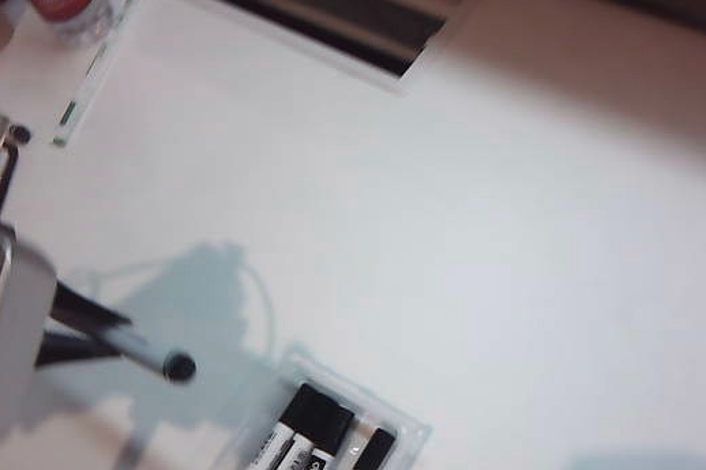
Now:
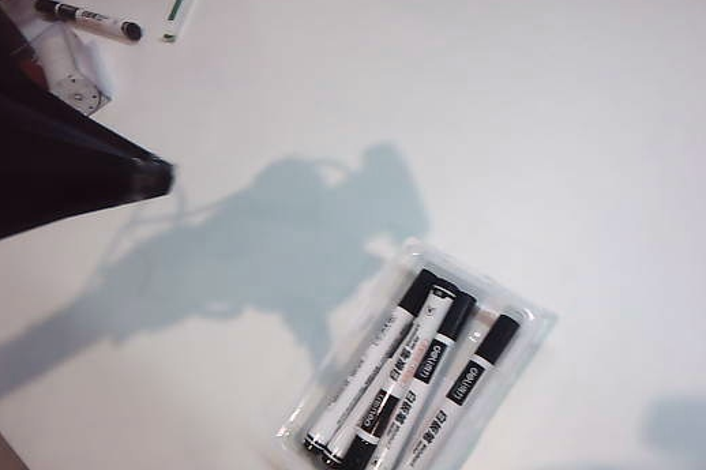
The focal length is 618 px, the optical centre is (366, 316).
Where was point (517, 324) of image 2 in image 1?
[393, 438]
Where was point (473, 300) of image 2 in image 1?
[352, 414]
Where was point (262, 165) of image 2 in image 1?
[142, 279]
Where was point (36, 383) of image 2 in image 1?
out of view
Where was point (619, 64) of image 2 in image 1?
[475, 194]
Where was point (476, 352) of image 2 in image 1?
[354, 467]
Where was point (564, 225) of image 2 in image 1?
[434, 339]
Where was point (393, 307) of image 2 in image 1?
[273, 422]
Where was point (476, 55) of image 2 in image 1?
[350, 180]
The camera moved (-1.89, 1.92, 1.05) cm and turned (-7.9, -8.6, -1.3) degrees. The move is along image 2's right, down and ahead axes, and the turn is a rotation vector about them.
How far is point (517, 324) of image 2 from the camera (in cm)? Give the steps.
In image 1: (393, 438)
Lens distortion: small
With the camera's turn undone = (393, 438) rotated by (7.9, 8.6, 1.3) degrees = (484, 354)
Parallax in x = 484 − 517 = -33 px
Pixels from centre = 484 − 366 = 118 px
Depth = (focal length × move right − pixels from centre × move ahead) ÷ parallax = (618 × (-1.89) − 118 × 1.05) ÷ (-33) = (-1168.02 − 123.9) ÷ (-33) = -1291.92 ÷ (-33) = 39.1 cm
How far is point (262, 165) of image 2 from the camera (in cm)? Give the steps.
In image 1: (142, 279)
Lens distortion: small
With the camera's turn undone = (142, 279) rotated by (7.9, 8.6, 1.3) degrees = (241, 191)
Parallax in y = 191 − 165 = 26 px
Pixels from centre = 191 − 316 = -125 px
Depth = (focal length × move down − pixels from centre × move ahead) ÷ parallax = (618 × 1.92 − (-125) × 1.05) ÷ 26 = (1186.56 − (-131.25)) ÷ 26 = 1317.81 ÷ 26 = 50.7 cm
